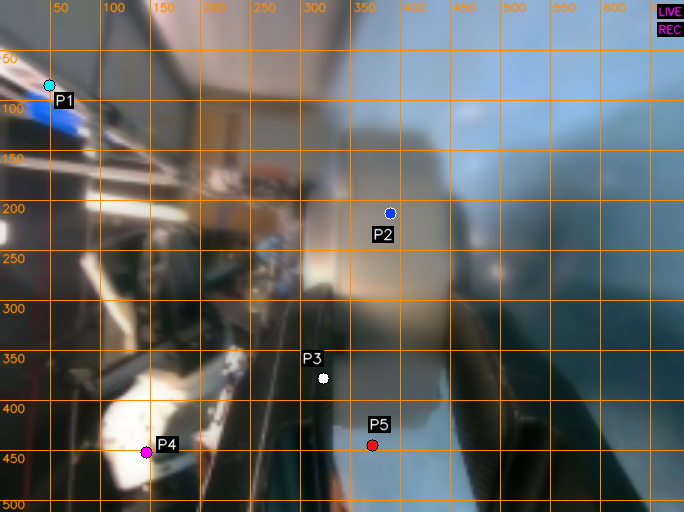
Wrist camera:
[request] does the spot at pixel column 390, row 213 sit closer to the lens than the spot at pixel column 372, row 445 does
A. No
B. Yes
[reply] B
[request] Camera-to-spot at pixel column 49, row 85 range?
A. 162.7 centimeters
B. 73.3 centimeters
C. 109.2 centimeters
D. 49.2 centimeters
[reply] D
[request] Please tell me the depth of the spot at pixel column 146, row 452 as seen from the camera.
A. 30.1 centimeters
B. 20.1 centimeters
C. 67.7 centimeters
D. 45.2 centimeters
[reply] A
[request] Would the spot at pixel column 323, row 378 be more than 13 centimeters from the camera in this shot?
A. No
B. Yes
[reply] A
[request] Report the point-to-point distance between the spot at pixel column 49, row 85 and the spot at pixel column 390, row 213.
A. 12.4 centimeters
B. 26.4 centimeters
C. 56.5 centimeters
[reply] C
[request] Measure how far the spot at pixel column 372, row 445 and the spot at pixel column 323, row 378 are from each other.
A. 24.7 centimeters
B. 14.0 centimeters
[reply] A
